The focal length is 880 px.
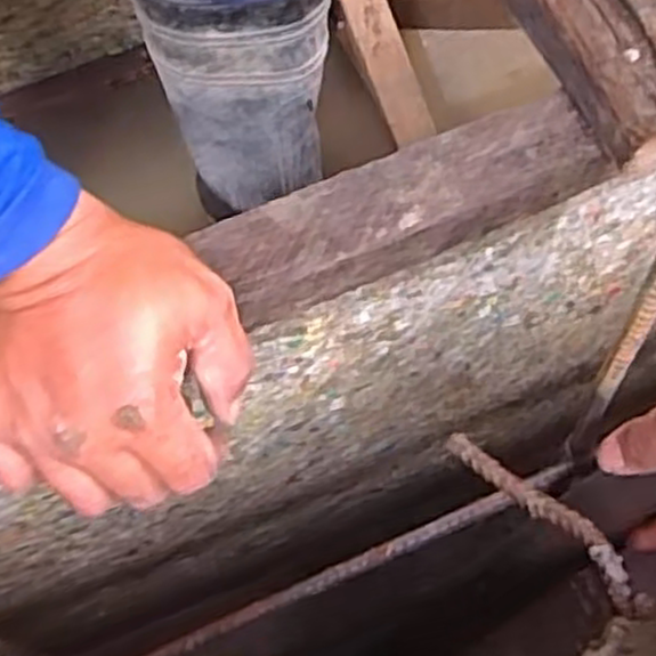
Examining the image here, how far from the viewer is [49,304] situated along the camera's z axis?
37.0 cm

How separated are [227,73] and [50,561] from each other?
38.1 centimetres

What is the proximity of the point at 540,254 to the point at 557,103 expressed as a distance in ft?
0.294

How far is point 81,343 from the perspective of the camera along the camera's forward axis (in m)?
0.364

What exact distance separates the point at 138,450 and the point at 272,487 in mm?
264

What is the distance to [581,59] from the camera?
15.92 inches

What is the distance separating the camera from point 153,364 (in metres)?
0.365

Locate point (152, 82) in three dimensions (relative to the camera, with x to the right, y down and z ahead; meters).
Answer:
(-0.212, -0.304, 1.072)

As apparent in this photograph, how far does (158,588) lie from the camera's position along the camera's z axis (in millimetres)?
705

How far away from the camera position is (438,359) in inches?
21.77

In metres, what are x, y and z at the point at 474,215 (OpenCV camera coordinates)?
(0.072, -0.056, 0.419)

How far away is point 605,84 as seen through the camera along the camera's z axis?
391 millimetres

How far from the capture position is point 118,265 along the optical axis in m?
0.372

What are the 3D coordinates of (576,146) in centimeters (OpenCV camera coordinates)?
(12.3, -9.1, 41.8)

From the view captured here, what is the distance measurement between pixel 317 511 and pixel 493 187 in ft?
1.208

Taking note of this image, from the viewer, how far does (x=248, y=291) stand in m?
0.410
